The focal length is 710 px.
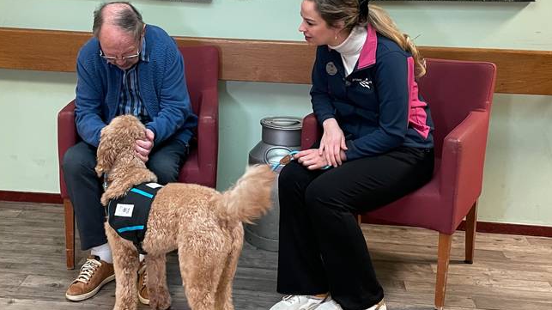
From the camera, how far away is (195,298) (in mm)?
2277

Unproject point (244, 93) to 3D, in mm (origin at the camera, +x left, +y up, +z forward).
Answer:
(161, 313, 3583)

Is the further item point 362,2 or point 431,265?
point 431,265

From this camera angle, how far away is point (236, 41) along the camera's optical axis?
3366mm

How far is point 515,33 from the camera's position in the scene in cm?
337

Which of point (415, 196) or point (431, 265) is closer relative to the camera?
point (415, 196)

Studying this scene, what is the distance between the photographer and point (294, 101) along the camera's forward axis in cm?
358

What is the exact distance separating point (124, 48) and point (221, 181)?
1245mm

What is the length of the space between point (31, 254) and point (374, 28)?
1.80 m

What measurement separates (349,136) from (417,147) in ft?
0.87

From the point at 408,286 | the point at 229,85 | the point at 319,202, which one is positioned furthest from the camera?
the point at 229,85

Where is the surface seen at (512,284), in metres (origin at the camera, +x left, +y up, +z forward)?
(-1.01, -0.55, 3.03)

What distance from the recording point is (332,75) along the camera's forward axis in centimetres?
276

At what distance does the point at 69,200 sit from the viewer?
294 cm

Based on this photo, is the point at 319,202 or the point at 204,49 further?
the point at 204,49

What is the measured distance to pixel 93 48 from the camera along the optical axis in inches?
112

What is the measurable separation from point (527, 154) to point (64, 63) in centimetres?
232

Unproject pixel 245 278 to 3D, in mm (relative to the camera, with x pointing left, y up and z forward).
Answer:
(132, -528, 3023)

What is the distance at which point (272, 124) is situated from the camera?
3222 mm

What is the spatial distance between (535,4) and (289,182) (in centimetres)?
158

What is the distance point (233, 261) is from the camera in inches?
91.8

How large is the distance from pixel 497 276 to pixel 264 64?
1.43m

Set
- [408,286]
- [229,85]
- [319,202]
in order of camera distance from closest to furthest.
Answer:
1. [319,202]
2. [408,286]
3. [229,85]
